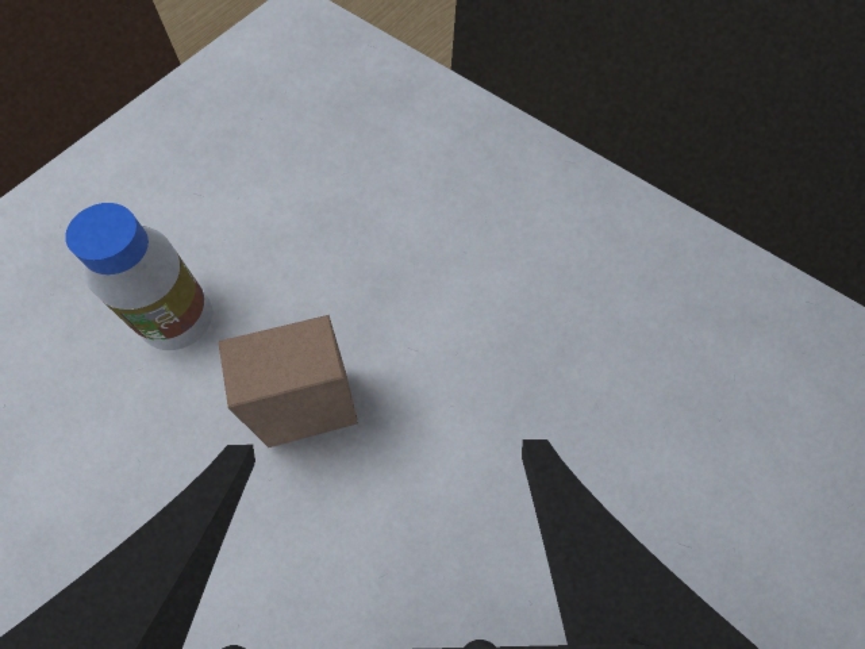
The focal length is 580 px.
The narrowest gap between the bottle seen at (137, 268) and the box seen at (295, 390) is 2.0 inches.
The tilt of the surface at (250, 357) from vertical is 90 degrees.
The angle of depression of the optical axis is 65 degrees.
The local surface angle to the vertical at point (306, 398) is 0 degrees.
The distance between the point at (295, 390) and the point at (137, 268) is 3.8 inches.
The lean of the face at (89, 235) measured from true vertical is 90 degrees.
